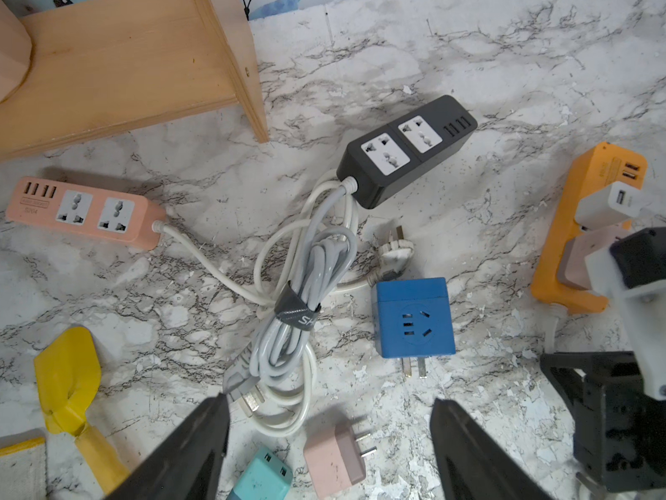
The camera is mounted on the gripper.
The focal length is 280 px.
Prompt: The plug less wide than 0.55 inches? Yes or no?
Response: No

Prompt: How far off is the plug from whoever took this picture, in inches?
Response: 9.3 inches

